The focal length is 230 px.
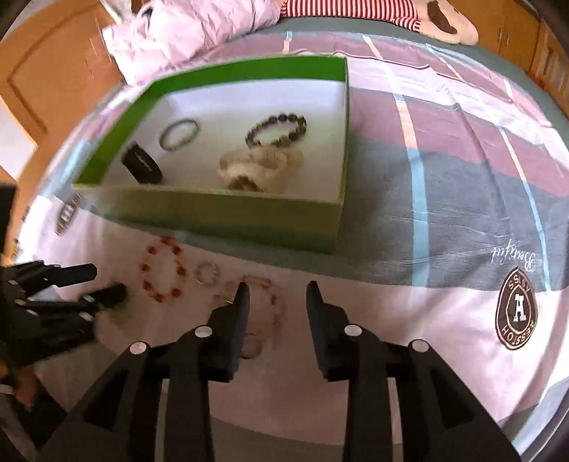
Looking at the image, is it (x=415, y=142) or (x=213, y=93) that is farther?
(x=213, y=93)

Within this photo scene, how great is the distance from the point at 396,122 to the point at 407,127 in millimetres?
15

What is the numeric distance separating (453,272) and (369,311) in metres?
0.09

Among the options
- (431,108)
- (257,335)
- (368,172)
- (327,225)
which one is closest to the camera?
(327,225)

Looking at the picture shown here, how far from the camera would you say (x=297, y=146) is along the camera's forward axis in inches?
9.18

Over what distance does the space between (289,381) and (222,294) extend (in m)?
0.09

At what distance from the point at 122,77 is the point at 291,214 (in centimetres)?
81.3

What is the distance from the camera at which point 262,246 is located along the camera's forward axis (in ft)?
0.61

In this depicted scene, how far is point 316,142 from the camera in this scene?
232 mm

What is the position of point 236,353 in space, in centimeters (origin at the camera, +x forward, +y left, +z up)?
(7.3, 1.7, -4.5)

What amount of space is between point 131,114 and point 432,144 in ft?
1.29

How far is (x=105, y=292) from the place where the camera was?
0.14 meters

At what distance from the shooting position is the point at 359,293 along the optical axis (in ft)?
0.53

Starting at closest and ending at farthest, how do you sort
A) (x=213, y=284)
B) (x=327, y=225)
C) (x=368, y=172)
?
(x=327, y=225) → (x=213, y=284) → (x=368, y=172)

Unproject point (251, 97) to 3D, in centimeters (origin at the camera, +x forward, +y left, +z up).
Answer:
(27.0, 4.4, 18.3)

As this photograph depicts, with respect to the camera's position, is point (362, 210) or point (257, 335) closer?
point (257, 335)

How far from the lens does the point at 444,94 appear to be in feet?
0.86

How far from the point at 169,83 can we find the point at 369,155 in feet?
0.98

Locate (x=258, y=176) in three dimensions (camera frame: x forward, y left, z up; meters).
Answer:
(0.174, 0.020, 0.043)

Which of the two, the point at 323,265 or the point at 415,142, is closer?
the point at 323,265

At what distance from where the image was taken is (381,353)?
0.212ft

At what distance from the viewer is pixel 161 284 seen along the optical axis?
0.18 m

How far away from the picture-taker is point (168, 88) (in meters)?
0.26
